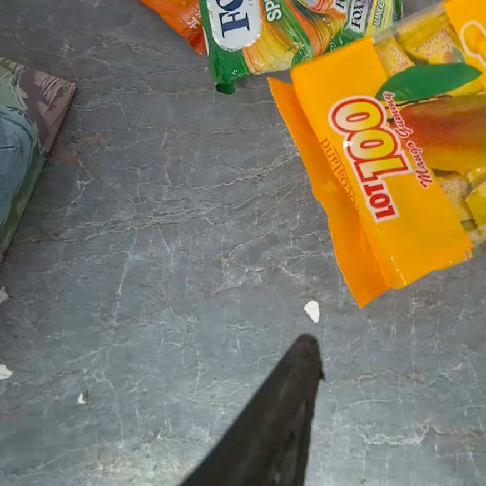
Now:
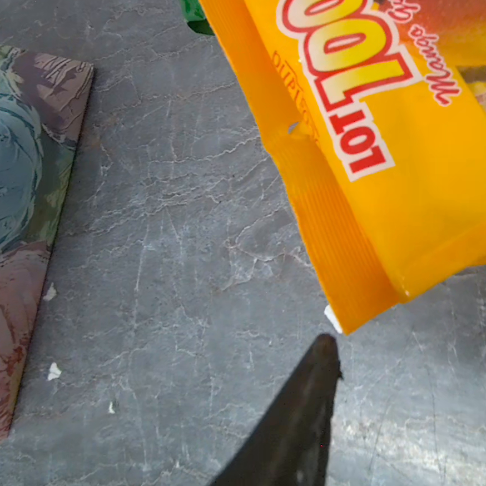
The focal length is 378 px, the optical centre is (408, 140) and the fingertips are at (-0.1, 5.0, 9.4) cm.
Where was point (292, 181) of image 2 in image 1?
[332, 218]
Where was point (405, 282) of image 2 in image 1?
[403, 277]
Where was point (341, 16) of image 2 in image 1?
[368, 126]
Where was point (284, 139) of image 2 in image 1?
[324, 191]
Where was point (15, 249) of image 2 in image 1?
out of view
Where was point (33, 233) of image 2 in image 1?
[1, 237]
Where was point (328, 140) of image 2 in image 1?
[361, 198]
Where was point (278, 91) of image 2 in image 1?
[320, 161]
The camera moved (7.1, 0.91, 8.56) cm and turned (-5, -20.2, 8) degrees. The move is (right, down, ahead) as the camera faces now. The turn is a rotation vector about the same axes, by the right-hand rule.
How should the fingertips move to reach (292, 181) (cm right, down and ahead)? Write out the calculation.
Same point in image 1: (332, 218)
Lens distortion: small
Without the rotation = (332, 218) rotated by (5, 20.2, -8) degrees = (476, 184)
Disparity in x = 476 − 292 = 184 px
Pixels from centre = 476 − 408 = 68 px
Depth = (focal length × move right − pixels from centre × move ahead) ÷ disparity = (378 × 7.1 − 68 × 8.56) ÷ 184 = (2683.8 − 582.08) ÷ 184 = 2101.72 ÷ 184 = 11.4 cm
Right of the camera = (x − centre x) × depth ÷ focal length = (292 − 408) × 11.4 ÷ 378 = -3.5 cm
Down from the camera = (y − centre y) × depth ÷ focal length = (181 − 140) × 11.4 ÷ 378 = 1.2 cm
Offset = (right, down, depth) − fingertips = (-3.5, 1.2, 11.4) − (-0.1, 5.0, 9.4) = (-3.4, -3.8, 2.0) cm
Between the fingers? no
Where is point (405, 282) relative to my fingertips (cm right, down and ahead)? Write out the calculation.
Same point in image 1: (403, 277)
Lens distortion: small
Without the rotation = (403, 277) rotated by (5, 20.2, -8) degrees = (557, 238)
Disparity in x = 557 − 405 = 152 px
Pixels from centre = 557 − 408 = 149 px
Depth = (focal length × move right − pixels from centre × move ahead) ÷ disparity = (378 × 7.1 − 149 × 8.56) ÷ 152 = (2683.8 − 1275.44) ÷ 152 = 1408.36 ÷ 152 = 9.3 cm
Right of the camera ≈ -0.1 cm
Down from the camera ≈ 3.2 cm
Offset = (right, down, depth) − fingertips = (-0.1, 3.2, 9.3) − (-0.1, 5.0, 9.4) = (0.0, -1.8, -0.1) cm
Between the fingers? maybe
